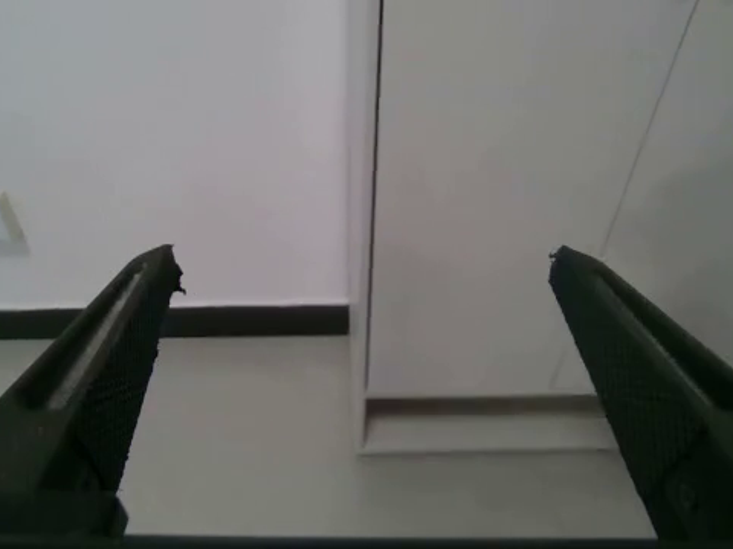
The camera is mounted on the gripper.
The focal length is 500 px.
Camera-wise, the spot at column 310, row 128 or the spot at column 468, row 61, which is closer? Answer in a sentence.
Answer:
Of the spot at column 310, row 128 and the spot at column 468, row 61, the one in front from the camera's view is the spot at column 468, row 61.
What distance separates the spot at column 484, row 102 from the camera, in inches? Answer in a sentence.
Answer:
Seen from the camera, the spot at column 484, row 102 lies at a depth of 14.6 inches.
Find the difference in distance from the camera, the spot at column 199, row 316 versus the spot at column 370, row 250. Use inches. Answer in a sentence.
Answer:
Relative to the spot at column 370, row 250, the spot at column 199, row 316 is further back by 11.1 inches.
